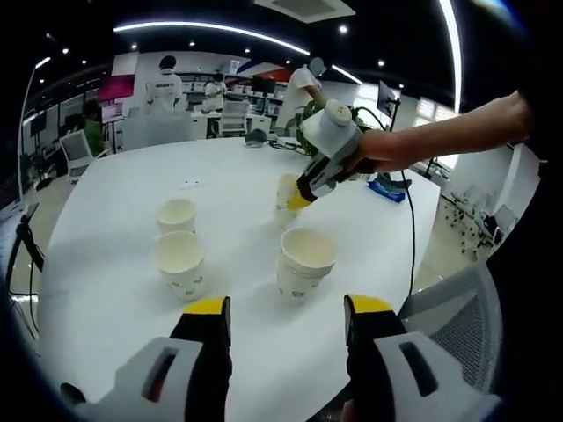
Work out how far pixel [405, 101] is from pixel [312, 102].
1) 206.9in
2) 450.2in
1

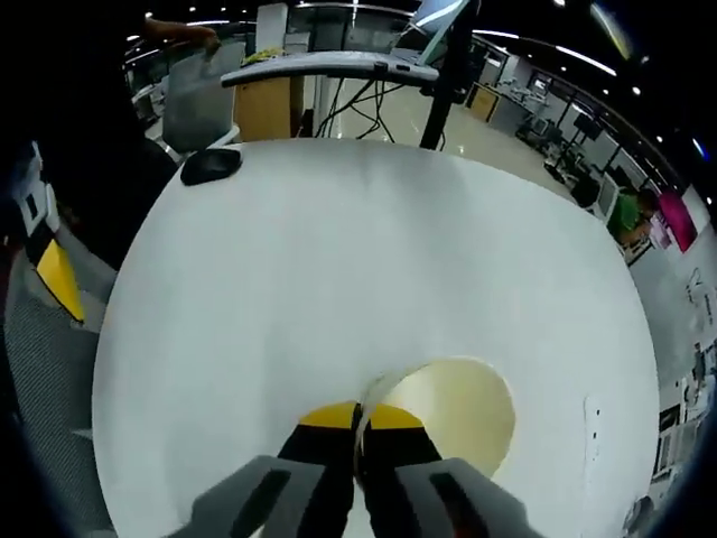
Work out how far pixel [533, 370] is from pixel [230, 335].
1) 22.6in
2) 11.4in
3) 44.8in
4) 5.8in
2

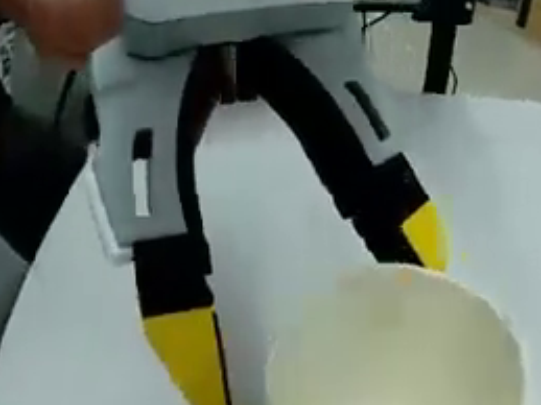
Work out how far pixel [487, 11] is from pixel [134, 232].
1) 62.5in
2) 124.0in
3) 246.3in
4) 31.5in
3

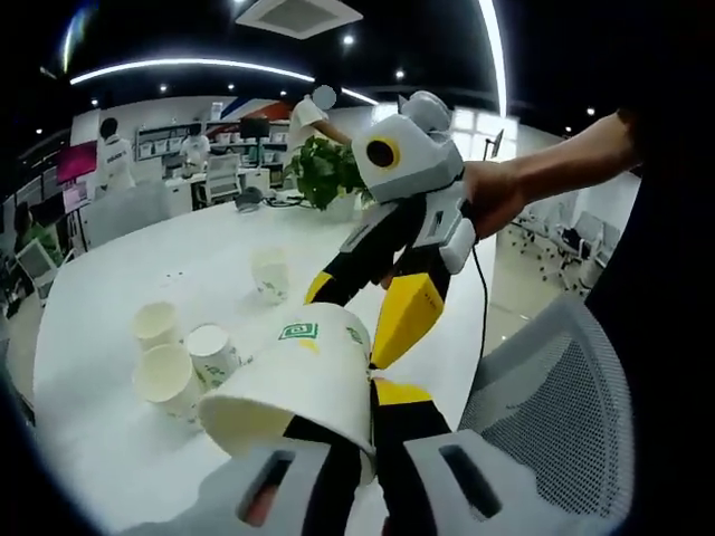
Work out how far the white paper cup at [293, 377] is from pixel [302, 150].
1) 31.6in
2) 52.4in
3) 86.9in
1

